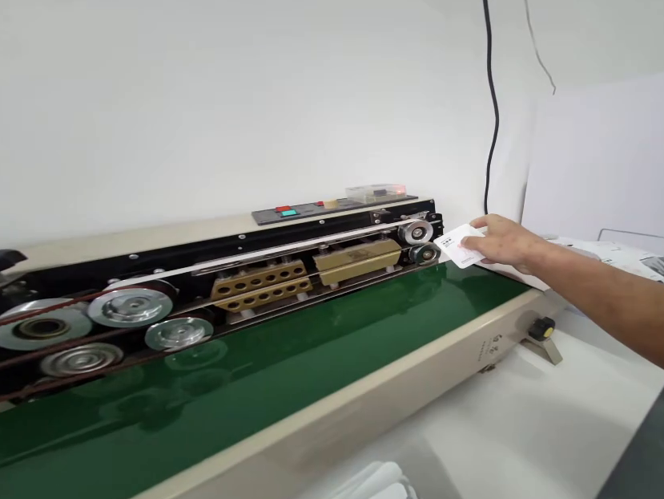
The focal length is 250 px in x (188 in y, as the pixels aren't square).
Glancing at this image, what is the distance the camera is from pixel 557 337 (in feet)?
1.027

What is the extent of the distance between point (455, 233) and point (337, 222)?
0.169 meters

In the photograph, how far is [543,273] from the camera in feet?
0.665

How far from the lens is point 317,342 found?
35.1 cm

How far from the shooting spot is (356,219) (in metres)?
0.356

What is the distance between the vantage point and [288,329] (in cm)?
34.5

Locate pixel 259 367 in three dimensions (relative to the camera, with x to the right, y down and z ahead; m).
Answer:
(-0.077, 0.178, 0.338)

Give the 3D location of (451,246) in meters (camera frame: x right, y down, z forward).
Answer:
(0.163, -0.005, 0.327)

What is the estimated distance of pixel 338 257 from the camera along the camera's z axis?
32.7 cm

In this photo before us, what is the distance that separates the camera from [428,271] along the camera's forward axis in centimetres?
37.7

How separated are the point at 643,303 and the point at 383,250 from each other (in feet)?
0.890

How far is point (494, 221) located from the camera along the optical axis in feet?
0.870

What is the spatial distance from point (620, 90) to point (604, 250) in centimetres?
60.5

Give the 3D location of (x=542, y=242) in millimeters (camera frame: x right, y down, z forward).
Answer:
(201, -8, 202)

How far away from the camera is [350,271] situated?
1.126ft
